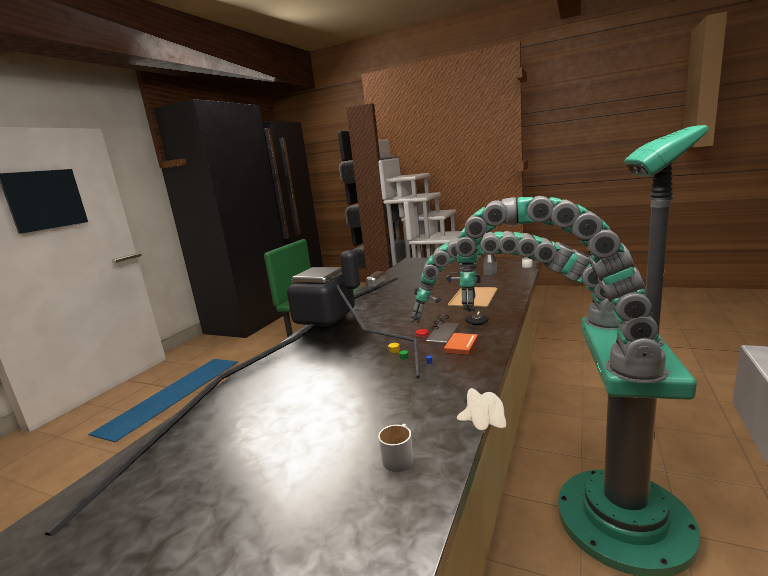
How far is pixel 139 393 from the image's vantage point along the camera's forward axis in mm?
3572

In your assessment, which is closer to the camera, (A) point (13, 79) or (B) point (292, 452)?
(B) point (292, 452)

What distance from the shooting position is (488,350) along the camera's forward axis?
5.864 ft

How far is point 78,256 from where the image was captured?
3450mm

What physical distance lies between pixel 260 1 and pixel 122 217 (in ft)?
7.305

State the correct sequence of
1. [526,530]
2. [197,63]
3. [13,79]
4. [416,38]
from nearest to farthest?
[526,530], [13,79], [197,63], [416,38]

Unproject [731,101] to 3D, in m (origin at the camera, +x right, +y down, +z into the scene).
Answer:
(3.195, -1.715, 3.921)

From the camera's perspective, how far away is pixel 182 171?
4.165 metres

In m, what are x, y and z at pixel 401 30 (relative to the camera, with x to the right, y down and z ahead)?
(0.200, -2.950, 4.885)

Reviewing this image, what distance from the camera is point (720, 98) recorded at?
394.6cm

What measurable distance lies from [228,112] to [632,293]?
409.7cm

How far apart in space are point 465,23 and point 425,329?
13.291ft

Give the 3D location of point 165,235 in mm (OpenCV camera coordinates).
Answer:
(-2257, -542, 4406)

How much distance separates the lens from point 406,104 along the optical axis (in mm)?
4526

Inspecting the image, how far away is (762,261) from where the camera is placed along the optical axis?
4.190 meters

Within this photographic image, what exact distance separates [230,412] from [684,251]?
474.7cm

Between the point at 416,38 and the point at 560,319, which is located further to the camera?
the point at 416,38

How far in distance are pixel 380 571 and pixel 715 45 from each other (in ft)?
14.619

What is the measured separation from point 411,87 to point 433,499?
429.5 cm

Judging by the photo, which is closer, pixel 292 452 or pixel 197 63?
pixel 292 452

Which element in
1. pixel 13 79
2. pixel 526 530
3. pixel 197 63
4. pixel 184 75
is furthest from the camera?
pixel 184 75

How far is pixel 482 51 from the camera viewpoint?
408.4 centimetres

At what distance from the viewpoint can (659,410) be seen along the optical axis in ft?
8.532
